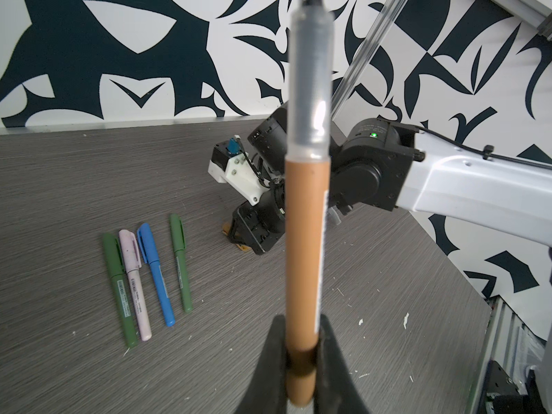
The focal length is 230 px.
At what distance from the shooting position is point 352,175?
0.198 m

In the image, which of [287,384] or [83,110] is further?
[83,110]

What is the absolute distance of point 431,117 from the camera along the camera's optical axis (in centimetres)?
59.3

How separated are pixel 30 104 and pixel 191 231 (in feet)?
0.998

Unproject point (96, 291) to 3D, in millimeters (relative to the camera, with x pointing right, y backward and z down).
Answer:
(-212, -304, 94)

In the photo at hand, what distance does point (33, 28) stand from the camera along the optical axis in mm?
329

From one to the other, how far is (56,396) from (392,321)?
18.30 inches

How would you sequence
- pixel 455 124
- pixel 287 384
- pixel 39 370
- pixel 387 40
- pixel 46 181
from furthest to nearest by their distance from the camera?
pixel 387 40
pixel 455 124
pixel 46 181
pixel 39 370
pixel 287 384

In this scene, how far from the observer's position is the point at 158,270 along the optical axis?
0.329m

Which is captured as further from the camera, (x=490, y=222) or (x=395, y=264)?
(x=395, y=264)

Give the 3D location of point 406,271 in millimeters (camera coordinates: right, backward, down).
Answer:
(303, -510, 138)

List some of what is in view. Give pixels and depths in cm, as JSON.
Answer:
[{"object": "table", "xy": [49, 215], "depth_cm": 33.2}, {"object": "brown pen", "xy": [305, 250], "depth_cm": 6.3}]

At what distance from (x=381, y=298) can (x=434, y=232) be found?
1.213 ft

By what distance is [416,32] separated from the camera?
22.44 inches

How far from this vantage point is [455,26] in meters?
0.503

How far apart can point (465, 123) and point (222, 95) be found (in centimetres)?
61.1

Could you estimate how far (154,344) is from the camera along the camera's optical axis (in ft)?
0.967

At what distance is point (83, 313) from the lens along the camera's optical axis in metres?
0.289
